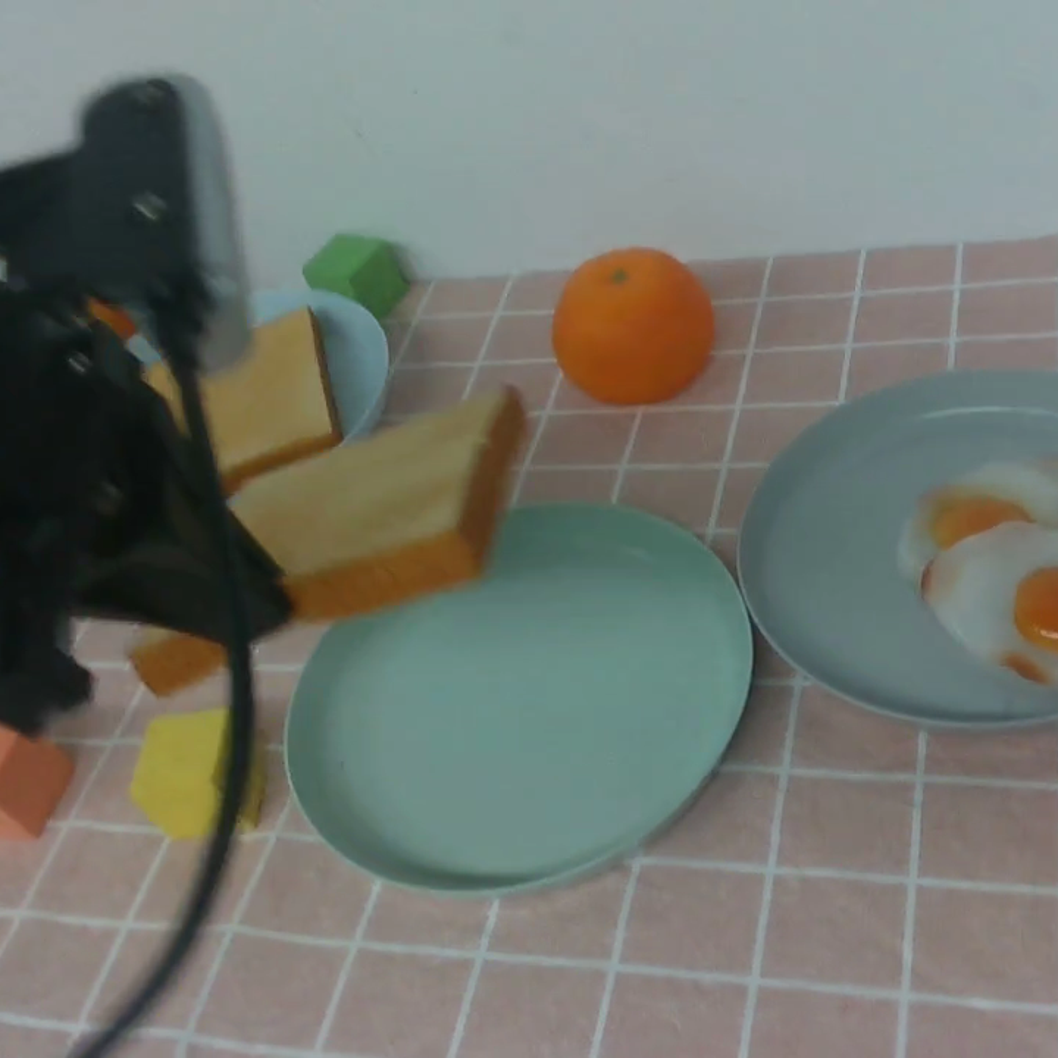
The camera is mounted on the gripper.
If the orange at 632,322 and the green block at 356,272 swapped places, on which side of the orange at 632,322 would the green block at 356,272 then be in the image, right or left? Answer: Right.
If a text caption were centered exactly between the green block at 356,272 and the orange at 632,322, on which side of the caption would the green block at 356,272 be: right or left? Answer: Left.
